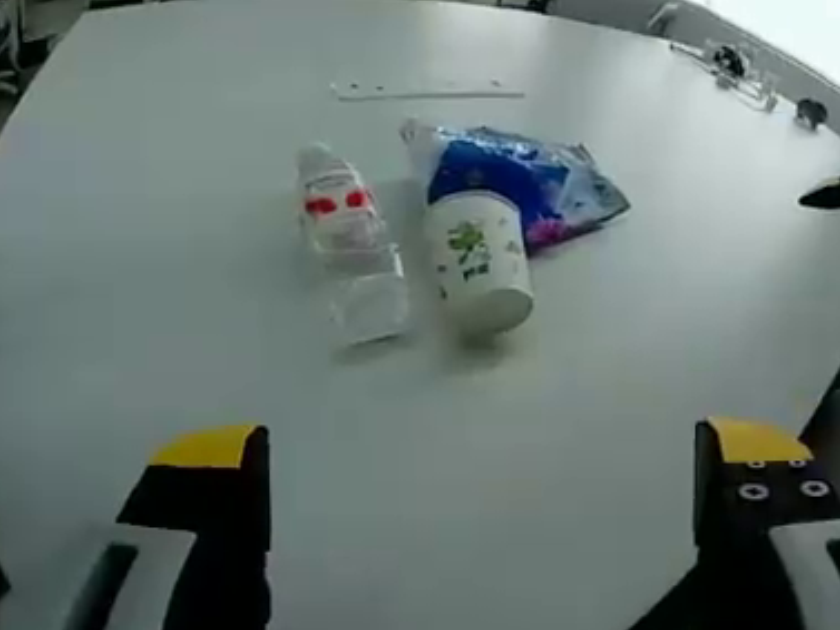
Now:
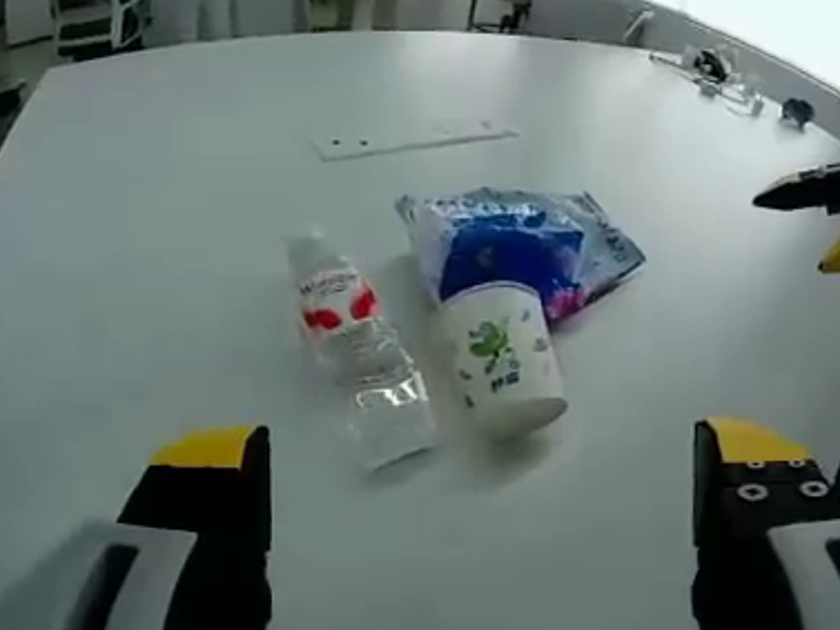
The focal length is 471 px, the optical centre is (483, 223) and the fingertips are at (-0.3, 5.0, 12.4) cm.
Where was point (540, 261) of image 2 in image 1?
[527, 192]
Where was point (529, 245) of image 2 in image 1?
[517, 175]
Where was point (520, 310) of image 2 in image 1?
[497, 216]
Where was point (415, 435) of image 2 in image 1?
[391, 317]
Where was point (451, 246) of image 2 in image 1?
[442, 159]
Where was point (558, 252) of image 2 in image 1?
[544, 185]
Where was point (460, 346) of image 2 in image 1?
[440, 243]
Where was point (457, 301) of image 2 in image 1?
[442, 205]
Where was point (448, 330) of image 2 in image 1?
[432, 231]
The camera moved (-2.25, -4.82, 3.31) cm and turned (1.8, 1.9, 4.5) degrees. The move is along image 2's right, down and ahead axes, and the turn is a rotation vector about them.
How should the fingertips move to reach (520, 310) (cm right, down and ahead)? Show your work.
Same point in image 1: (497, 216)
Lens distortion: small
Without the rotation = (497, 216) rotated by (-1.8, -1.9, -4.5) degrees = (481, 230)
Shift in y = 230 − 310 = -80 px
Pixels from centre = 230 − 223 = 7 px
Depth = (focal length × move down − pixels from centre × move ahead) / shift = (471 × (-4.82) − 7 × 3.31) / (-80) = (-2270.22 − 23.17) / (-80) = -2293.39 / (-80) = 28.7 cm
Right of the camera = (x − centre x) × depth / focal length = (520 − 483) × 28.7 / 471 = 2.3 cm
Down from the camera = (y − centre y) × depth / focal length = (310 − 223) × 28.7 / 471 = 5.3 cm
From the fingertips = (right, down, depth) − fingertips = (2.3, 5.3, 28.7) − (-0.3, 5.0, 12.4) = (2.6, 0.3, 16.3) cm
Between the fingers? no
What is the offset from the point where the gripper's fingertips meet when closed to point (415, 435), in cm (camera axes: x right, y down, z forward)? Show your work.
Same point in image 1: (391, 317)
Lens distortion: too large to triangulate
Depth ≈ 24.6 cm
Right of the camera ≈ -3.8 cm
Down from the camera ≈ 12.0 cm
From the fingertips = (right, down, depth) − fingertips = (-3.8, 12.0, 24.6) − (-0.3, 5.0, 12.4) = (-3.5, 7.0, 12.2) cm
Between the fingers? no
